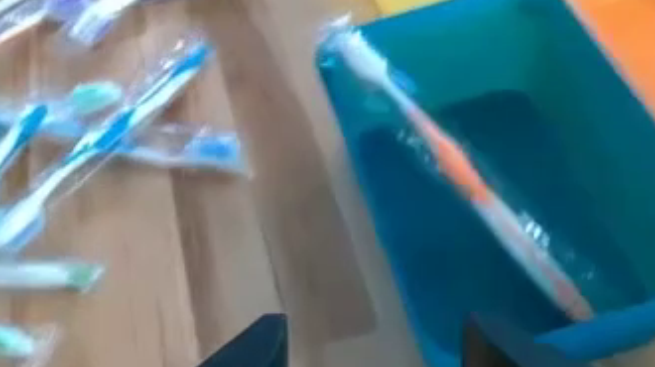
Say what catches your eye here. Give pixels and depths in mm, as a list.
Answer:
- teal bin (519,135): 354 mm

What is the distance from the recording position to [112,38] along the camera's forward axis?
0.458 m

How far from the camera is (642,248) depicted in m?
0.290

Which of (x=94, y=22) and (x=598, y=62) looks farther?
(x=94, y=22)

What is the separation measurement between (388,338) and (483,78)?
0.160m

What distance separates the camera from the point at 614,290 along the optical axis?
0.292 metres

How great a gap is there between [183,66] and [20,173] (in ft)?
0.396

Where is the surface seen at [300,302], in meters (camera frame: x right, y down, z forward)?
(-0.013, 0.059, 0.315)

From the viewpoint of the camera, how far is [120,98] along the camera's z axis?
0.406 metres

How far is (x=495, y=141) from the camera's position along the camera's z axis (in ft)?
1.160

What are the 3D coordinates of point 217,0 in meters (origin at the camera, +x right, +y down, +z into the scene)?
(-0.079, -0.130, 0.469)

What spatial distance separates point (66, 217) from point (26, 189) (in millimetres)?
28

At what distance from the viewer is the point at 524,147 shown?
1.141 ft

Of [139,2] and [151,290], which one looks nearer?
[151,290]

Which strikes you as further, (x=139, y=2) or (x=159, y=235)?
(x=139, y=2)

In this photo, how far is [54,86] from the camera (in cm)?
43.6

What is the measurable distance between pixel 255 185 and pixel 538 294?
0.531 feet

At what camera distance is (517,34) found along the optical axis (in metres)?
0.351
